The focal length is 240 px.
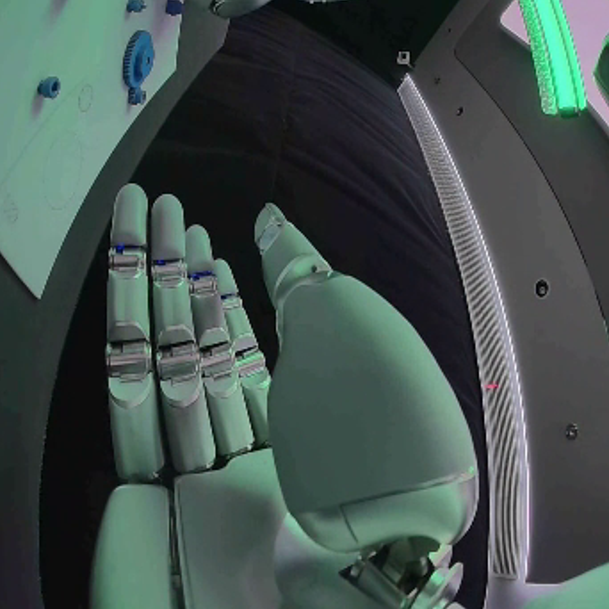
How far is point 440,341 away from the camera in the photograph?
1.104 metres

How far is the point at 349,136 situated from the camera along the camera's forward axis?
4.421ft

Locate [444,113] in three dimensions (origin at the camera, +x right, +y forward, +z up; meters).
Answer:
(1.348, 1.816, 1.460)

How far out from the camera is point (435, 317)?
1.138m

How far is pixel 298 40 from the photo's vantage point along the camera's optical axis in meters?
1.661

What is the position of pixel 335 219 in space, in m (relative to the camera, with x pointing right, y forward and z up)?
(0.134, 1.004, 0.289)

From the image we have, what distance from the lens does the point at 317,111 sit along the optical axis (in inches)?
50.32

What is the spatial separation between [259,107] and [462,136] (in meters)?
1.698

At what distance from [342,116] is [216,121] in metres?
0.905

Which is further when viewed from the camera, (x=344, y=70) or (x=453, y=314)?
(x=344, y=70)

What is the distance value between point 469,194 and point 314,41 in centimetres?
181.6

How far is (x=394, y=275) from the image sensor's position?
107.9 cm

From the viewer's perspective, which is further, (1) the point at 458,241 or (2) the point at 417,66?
(2) the point at 417,66

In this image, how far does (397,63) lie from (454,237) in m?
2.204

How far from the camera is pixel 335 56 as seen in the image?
1911 millimetres

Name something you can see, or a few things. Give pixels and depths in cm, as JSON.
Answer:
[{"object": "gear", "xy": [139, 63], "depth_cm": 19.7}]

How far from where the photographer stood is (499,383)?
1060 mm

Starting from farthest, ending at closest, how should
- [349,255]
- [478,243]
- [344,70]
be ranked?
[344,70]
[478,243]
[349,255]
